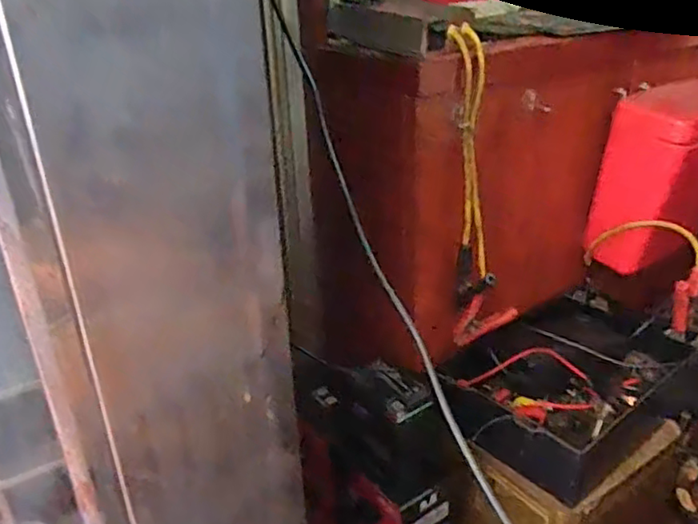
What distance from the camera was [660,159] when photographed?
777 millimetres

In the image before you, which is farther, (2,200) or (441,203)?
(441,203)

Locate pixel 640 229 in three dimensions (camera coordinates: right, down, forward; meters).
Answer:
(0.400, -0.044, 0.840)

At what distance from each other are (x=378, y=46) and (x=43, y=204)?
0.545 meters

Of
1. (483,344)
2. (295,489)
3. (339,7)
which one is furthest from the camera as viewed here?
(483,344)

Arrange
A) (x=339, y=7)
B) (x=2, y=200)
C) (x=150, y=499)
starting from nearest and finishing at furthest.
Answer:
(x=2, y=200) → (x=150, y=499) → (x=339, y=7)

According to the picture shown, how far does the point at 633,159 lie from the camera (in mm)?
803

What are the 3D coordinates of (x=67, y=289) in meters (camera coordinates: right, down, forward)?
(-0.141, 0.014, 0.306)

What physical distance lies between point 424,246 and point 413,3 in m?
0.358

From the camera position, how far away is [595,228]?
888mm

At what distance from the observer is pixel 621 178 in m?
0.830

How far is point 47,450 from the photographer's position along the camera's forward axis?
34.6cm

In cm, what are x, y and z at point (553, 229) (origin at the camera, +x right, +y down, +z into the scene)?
(29.6, -4.7, 88.5)

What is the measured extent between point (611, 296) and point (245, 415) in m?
0.710

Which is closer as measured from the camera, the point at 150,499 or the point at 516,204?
the point at 150,499

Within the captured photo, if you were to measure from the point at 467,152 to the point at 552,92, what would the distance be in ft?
0.542

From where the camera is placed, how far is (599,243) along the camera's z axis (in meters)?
0.879

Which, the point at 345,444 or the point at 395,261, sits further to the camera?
the point at 345,444

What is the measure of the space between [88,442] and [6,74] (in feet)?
0.643

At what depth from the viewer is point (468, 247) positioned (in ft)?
2.462

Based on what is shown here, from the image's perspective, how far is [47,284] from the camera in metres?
0.300

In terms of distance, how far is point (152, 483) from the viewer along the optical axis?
1.234 ft

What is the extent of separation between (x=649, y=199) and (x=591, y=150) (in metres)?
0.105
